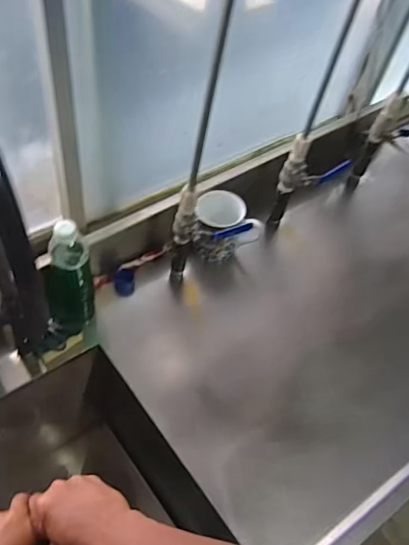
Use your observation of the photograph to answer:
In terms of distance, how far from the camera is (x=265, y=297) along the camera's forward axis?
983mm

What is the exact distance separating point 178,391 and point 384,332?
0.386m

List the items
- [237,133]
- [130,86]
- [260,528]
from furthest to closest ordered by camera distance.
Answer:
[237,133] > [130,86] > [260,528]

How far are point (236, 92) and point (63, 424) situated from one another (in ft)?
2.613

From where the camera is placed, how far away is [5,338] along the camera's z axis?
0.801 m

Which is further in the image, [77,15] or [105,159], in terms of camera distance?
[105,159]

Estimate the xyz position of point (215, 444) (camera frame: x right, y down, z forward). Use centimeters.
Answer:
(1.5, 27.2, 75.6)

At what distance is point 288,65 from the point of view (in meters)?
1.051

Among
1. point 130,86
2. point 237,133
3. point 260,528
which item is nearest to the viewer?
point 260,528

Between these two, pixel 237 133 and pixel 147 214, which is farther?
pixel 237 133

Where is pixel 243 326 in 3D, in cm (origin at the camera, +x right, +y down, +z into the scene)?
(7.0, 10.7, 93.9)

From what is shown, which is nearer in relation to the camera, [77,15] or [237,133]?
[77,15]

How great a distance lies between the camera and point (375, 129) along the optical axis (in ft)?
3.497

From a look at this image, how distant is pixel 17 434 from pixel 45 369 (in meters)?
0.305

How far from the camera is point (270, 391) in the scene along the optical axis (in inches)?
31.72

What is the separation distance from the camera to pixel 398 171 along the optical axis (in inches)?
49.44

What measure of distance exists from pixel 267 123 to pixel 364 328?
466 millimetres

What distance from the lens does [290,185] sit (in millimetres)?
954

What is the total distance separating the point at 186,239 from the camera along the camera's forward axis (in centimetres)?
82.8

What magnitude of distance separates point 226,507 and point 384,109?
31.38 inches

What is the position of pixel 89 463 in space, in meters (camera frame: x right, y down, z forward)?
(-0.252, 0.419, 1.024)

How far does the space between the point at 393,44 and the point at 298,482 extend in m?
0.880

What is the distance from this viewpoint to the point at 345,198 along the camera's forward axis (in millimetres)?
1176
